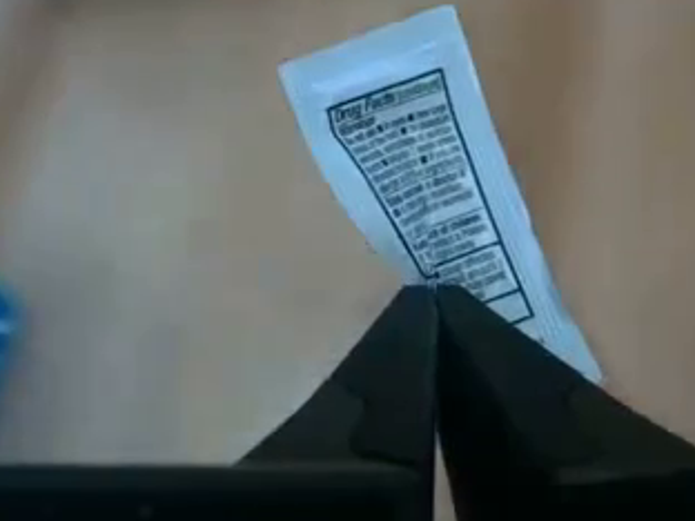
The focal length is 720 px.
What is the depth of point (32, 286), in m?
0.16
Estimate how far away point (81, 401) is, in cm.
14.8
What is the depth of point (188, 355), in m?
0.15
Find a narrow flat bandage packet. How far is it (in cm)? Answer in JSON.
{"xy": [428, 192], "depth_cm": 11.3}
